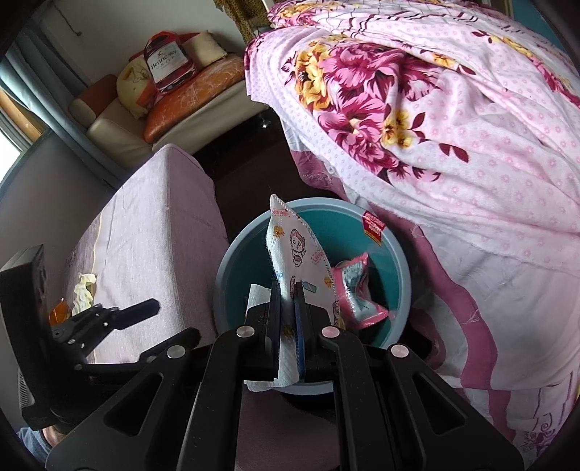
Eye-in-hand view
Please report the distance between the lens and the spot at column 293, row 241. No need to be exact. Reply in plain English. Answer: From the viewpoint of this photo, the spot at column 293, row 241 is 14 centimeters away.
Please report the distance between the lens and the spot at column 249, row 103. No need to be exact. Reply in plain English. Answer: From the viewpoint of this photo, the spot at column 249, row 103 is 97 centimeters away.
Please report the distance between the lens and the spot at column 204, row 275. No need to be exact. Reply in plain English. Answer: From the viewpoint of this photo, the spot at column 204, row 275 is 29 centimeters away.
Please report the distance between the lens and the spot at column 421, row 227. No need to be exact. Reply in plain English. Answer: From the viewpoint of this photo, the spot at column 421, row 227 is 20 centimeters away.
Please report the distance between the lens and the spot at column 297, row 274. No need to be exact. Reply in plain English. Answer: From the viewpoint of this photo, the spot at column 297, row 274 is 13 centimeters away.
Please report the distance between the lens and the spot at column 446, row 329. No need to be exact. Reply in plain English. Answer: From the viewpoint of this photo, the spot at column 446, row 329 is 24 centimeters away.
